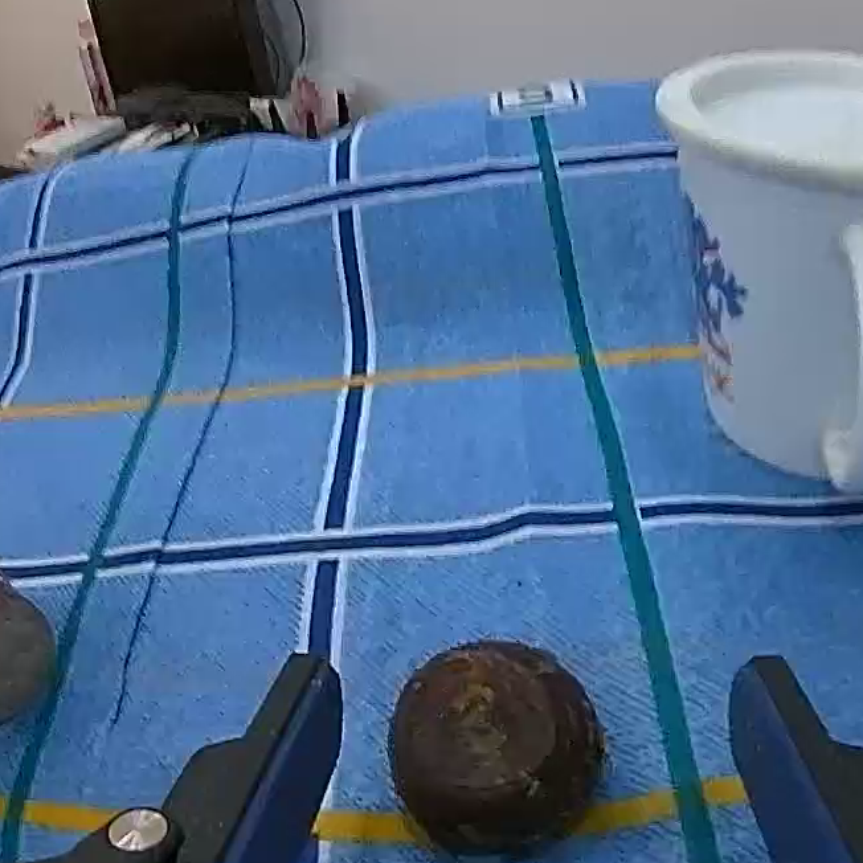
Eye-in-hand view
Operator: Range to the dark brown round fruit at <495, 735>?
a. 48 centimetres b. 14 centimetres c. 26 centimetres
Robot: b
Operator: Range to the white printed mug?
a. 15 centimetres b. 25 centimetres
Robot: a
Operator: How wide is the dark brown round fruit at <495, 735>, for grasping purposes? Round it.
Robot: 4 centimetres
